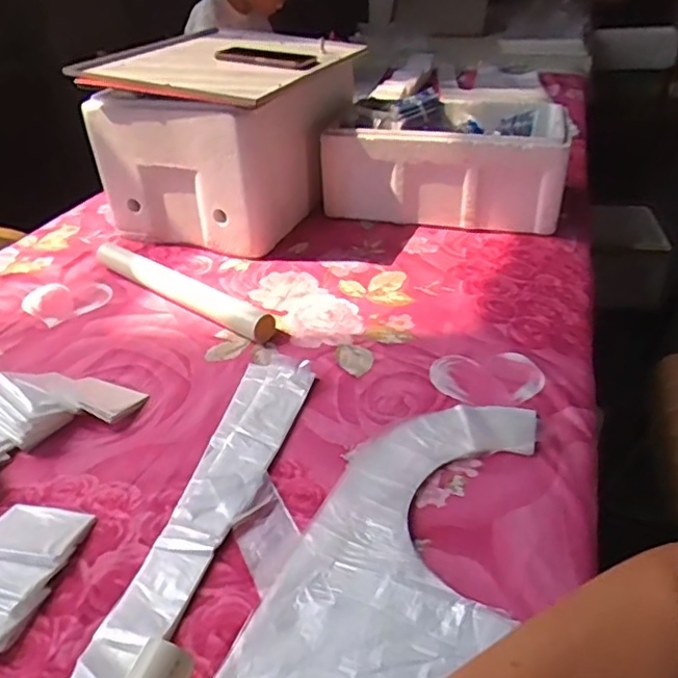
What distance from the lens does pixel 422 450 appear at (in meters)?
0.613

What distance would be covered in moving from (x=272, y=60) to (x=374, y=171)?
24.0 cm

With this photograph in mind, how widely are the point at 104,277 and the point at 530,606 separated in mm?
737

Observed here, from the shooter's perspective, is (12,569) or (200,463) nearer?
(12,569)

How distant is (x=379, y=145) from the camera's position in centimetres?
98.3

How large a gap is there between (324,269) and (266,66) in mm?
347

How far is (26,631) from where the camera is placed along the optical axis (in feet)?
1.570

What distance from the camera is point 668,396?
37.19 inches

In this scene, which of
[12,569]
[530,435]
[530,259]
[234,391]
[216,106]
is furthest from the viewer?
[530,259]

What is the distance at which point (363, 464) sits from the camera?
0.606 m

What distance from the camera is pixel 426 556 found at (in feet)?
1.721

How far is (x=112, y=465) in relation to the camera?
2.048 ft

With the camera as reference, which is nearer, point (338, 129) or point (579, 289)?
point (579, 289)

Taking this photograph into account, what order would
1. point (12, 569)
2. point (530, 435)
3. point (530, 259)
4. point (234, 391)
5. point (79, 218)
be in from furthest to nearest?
point (79, 218)
point (530, 259)
point (234, 391)
point (530, 435)
point (12, 569)

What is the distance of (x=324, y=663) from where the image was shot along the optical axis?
44.7 cm

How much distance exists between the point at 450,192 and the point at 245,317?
1.388 feet

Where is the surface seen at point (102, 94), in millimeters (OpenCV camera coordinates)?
(-340, -352, 894)

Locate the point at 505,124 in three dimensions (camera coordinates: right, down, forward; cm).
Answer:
(29.1, -37.4, 108.3)

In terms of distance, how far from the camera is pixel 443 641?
1.500 feet

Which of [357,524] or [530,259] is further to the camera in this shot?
[530,259]

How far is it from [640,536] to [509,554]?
860 millimetres

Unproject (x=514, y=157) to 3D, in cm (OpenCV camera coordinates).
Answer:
(26.7, -27.6, 94.6)

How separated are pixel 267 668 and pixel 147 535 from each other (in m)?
0.173
